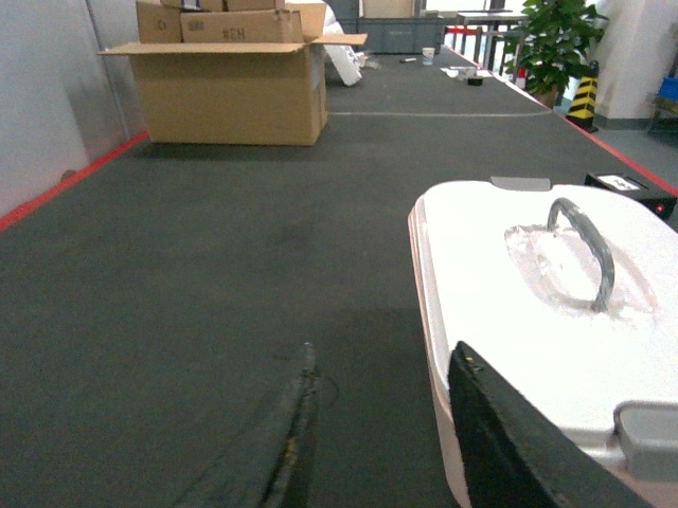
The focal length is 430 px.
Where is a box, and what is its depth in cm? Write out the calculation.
Pixel: (248, 25)
Opposite edges: (182, 26), (301, 26)
Span in pixels = 301 - 182 = 119 px
Actual span ~ 29.7 cm
Distance = focal length * actual span / span in pixels = 430 * 29.7 / 119 = 107.3 cm
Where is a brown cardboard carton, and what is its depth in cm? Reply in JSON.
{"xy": [159, 20], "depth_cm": 105.7}
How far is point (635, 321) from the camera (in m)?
0.283
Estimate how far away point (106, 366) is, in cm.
47.6
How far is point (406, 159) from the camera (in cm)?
104.8
